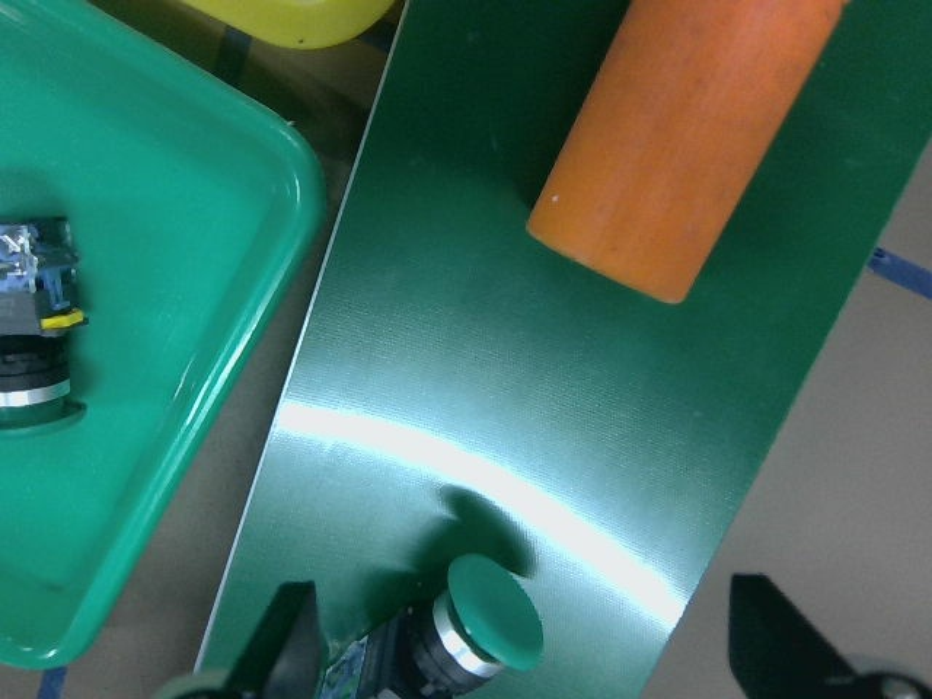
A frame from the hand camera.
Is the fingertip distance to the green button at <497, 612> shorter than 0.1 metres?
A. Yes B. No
A.

